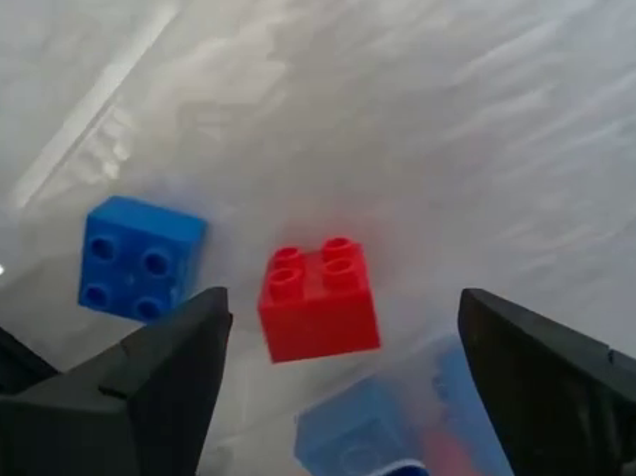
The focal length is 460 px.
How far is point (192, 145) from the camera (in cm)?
14.1
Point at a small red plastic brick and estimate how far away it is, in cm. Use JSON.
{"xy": [318, 300], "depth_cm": 12.2}
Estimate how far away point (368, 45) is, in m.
0.128
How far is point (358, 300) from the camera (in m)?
0.121
